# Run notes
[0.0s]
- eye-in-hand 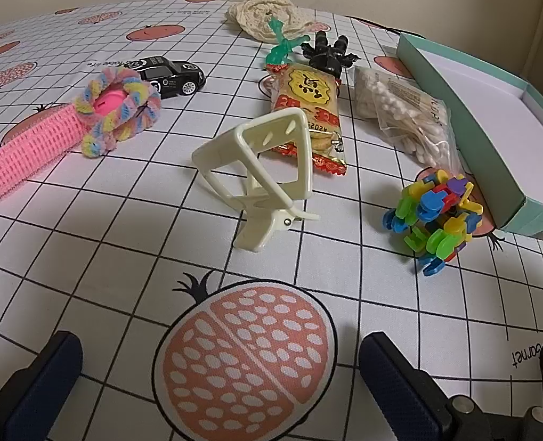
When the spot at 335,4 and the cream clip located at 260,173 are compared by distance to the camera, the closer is the cream clip located at 260,173.
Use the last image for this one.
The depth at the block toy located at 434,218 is 13.0 centimeters.
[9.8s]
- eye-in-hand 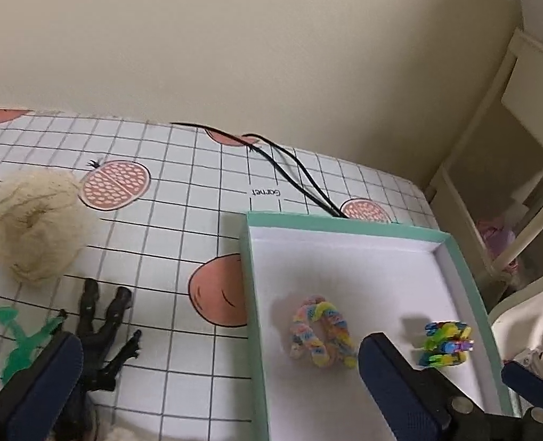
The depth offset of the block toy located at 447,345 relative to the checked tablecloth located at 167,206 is -5.9 centimeters.
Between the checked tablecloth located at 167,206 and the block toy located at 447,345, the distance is 25.9 centimeters.
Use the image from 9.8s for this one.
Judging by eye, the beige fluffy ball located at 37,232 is 17.4 centimeters from the camera.
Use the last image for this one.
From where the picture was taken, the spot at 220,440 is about 16.3 centimeters away.
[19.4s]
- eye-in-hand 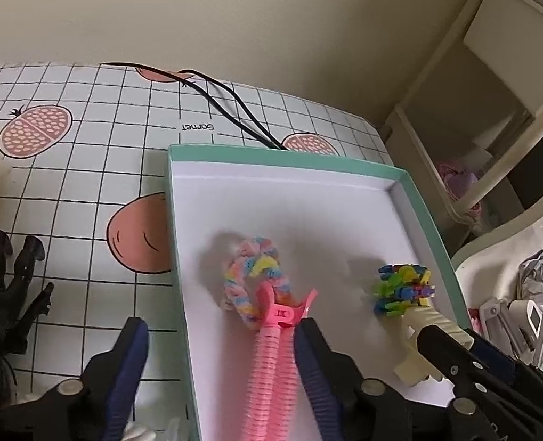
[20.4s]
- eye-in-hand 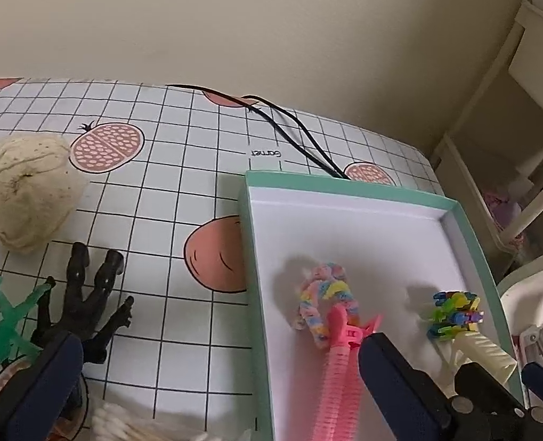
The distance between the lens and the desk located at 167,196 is 24.0 centimeters.
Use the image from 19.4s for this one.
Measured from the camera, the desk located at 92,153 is 22.3 centimeters away.
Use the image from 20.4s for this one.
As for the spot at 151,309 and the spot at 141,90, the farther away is the spot at 141,90.
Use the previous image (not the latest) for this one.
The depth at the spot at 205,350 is 17.4 centimeters.
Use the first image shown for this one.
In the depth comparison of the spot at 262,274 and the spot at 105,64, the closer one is the spot at 262,274.
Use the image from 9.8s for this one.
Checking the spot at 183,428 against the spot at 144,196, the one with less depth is the spot at 183,428.
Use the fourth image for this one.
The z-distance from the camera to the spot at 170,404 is 15.4 centimeters.
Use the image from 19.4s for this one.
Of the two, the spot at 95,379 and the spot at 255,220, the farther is the spot at 255,220.
